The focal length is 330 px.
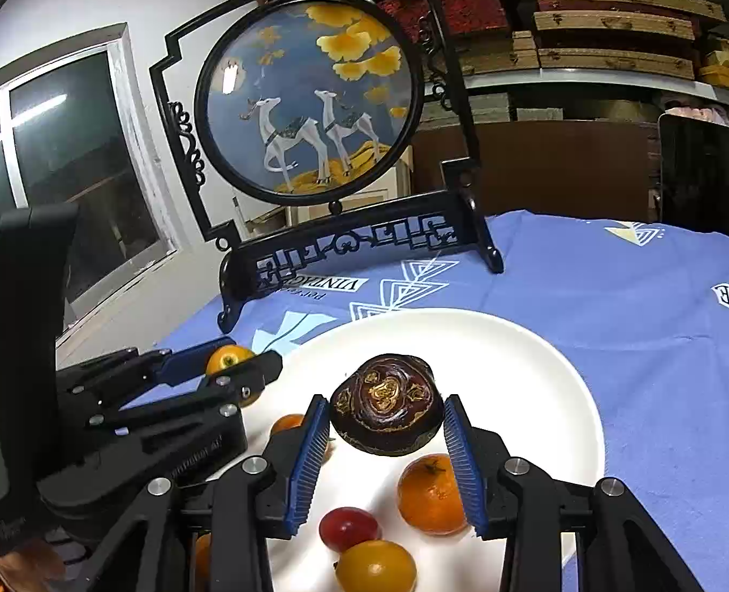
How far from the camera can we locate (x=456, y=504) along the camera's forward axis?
129mm

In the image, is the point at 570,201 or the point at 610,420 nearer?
the point at 610,420

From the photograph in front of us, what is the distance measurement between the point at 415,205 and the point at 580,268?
22.6 cm

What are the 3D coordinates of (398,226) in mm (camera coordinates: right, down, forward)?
(46, -94, 441)

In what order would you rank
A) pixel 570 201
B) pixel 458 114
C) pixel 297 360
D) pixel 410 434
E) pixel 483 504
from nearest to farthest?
pixel 483 504 → pixel 410 434 → pixel 297 360 → pixel 458 114 → pixel 570 201

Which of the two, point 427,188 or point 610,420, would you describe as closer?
point 610,420

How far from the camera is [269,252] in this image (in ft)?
1.516

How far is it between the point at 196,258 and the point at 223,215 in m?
0.220

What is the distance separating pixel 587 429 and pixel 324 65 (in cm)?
44.8

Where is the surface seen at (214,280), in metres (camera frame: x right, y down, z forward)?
(-0.647, -0.072, 1.325)

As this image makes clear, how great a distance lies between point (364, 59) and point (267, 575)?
44.9 cm

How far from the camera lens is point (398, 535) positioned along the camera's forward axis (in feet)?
0.485

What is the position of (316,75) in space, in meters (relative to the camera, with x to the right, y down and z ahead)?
(-0.065, -0.276, 0.345)

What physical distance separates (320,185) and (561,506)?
421 millimetres

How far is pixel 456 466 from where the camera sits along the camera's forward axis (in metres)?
0.090

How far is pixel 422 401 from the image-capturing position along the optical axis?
0.355 feet

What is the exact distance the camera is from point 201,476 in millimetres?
92

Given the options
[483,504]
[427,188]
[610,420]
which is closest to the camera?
[483,504]

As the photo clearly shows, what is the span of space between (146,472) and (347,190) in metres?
0.391

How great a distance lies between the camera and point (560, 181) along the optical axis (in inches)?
33.70

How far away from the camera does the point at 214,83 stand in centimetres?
34.7

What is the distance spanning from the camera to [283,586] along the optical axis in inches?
5.00

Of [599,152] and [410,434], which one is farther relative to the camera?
[599,152]
